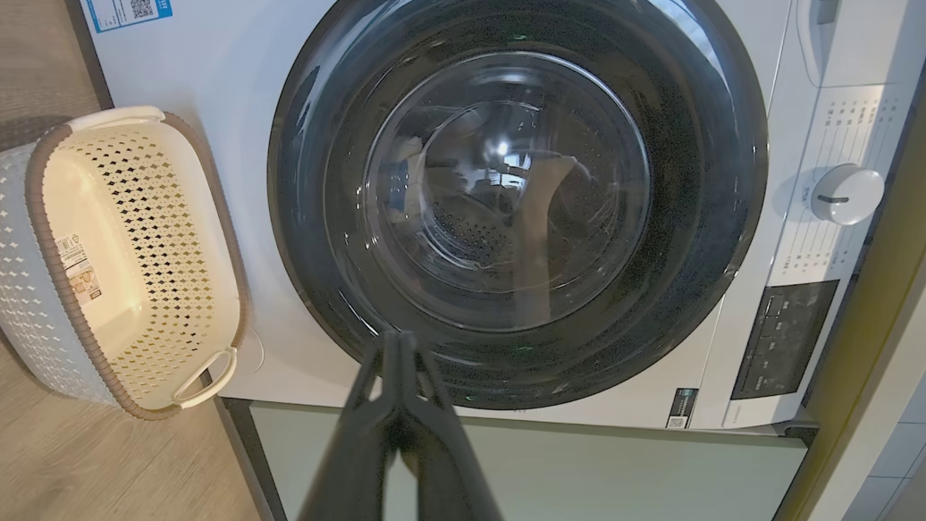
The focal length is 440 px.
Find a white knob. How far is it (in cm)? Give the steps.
Pixel: (843, 194)
Edges: (837, 224), (857, 165)
Apparent span = sqrt((857 - 837)^2 + (224 - 165)^2) = 62 px
True span ≈ 5.3 cm
Distance from the camera = focal length * true span / apparent span = 440 * 5.3 / 62 = 37.6 cm
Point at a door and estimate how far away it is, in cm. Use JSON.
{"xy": [517, 188], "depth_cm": 46.0}
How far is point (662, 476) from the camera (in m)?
0.547
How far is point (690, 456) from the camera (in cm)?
52.4
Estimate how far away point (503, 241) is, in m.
0.487
